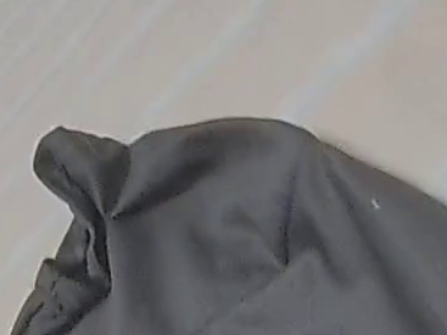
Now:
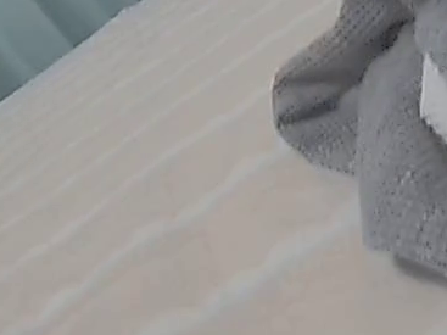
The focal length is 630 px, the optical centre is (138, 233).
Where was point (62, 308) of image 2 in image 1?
[81, 35]
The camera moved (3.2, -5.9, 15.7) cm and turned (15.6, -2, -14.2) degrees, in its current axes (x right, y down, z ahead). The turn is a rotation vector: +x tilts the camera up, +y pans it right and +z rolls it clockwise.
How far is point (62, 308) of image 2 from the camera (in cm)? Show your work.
In image 1: (81, 35)
Lens distortion: too large to triangulate
Depth ≈ 29.9 cm
